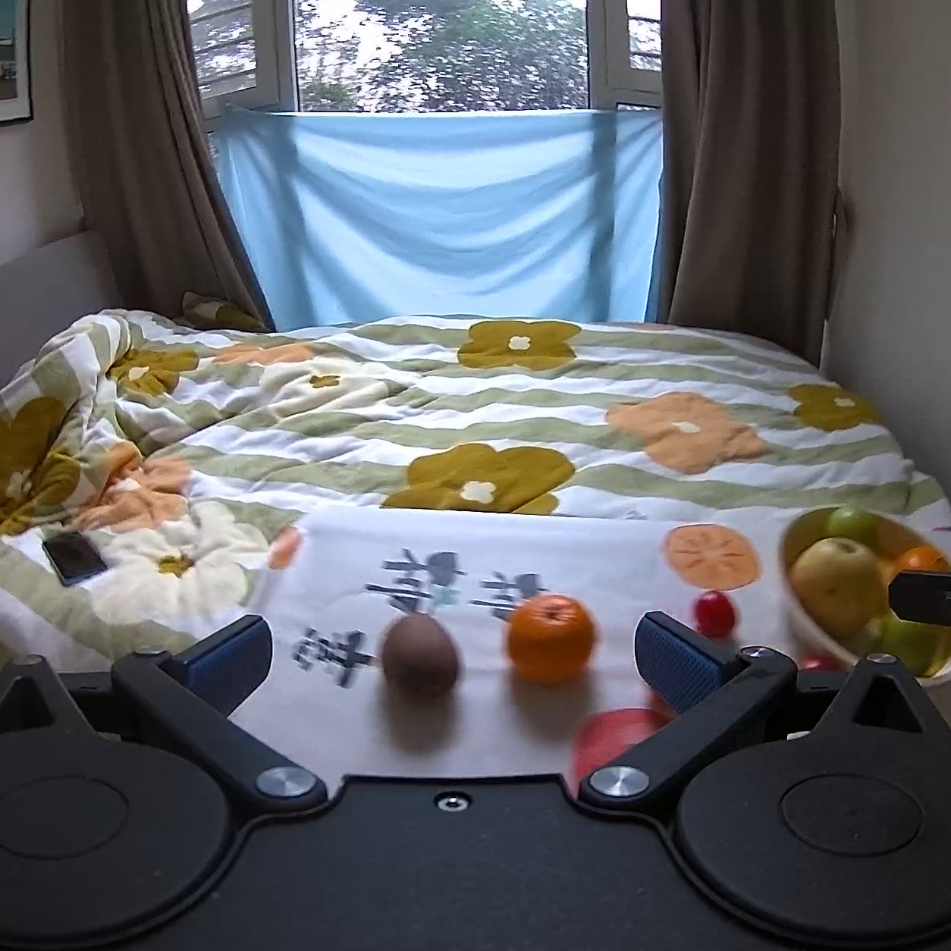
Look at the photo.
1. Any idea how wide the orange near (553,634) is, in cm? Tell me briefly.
A gripper closing on the orange near (553,634) needs an opening of about 5.4cm.
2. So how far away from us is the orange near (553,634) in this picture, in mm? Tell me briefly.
The z-distance from the camera to the orange near (553,634) is 325mm.
